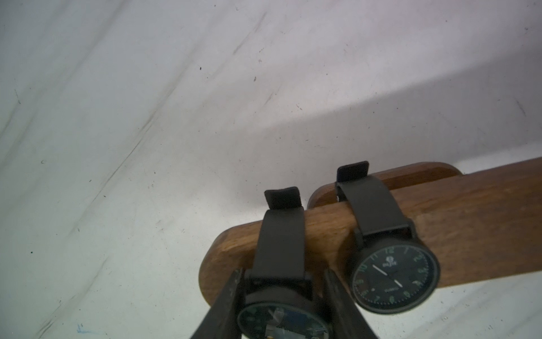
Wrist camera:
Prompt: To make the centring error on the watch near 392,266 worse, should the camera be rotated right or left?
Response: left

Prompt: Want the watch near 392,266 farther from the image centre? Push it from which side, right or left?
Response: left

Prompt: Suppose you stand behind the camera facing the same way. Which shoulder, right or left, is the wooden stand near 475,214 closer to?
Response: right

